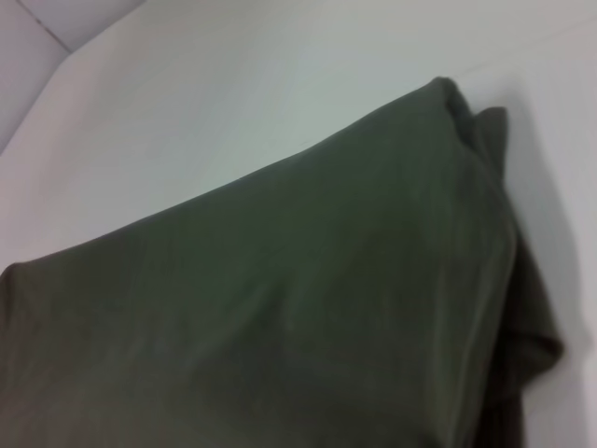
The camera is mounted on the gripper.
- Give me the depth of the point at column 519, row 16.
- ~36.4 cm
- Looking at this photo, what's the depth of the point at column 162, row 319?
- ~39.6 cm
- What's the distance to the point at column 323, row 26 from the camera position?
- ~52.7 cm
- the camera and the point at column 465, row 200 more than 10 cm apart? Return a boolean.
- true
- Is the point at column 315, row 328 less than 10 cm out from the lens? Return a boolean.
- false
